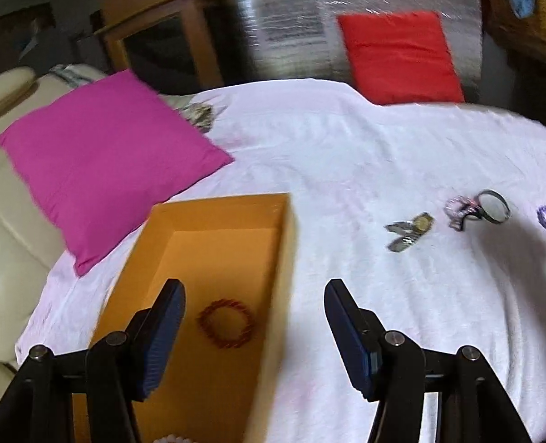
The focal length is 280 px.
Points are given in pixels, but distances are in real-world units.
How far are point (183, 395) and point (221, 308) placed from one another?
0.365 ft

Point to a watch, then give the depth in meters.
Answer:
(410, 231), 0.343 meters

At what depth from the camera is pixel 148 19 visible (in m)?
0.714

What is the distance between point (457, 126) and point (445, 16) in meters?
0.621

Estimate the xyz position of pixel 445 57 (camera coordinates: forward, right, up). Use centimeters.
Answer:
(71.5, 62.2, 56.4)

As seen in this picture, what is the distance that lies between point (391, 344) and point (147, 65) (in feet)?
3.702

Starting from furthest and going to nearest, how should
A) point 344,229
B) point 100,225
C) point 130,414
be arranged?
point 100,225 → point 344,229 → point 130,414

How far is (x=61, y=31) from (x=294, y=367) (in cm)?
497.4

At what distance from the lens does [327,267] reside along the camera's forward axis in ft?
1.069

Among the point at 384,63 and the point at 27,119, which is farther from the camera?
the point at 384,63

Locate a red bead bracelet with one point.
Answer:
(226, 323)

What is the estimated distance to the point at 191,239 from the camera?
0.398 metres

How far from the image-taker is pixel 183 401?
0.774 feet

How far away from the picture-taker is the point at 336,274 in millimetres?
317

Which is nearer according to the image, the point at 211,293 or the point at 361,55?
the point at 211,293

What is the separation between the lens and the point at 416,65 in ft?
2.396

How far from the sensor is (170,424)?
0.716 ft

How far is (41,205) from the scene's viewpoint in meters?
0.370

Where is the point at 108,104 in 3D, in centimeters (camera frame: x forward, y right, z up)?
(46.3, -33.5, 24.1)
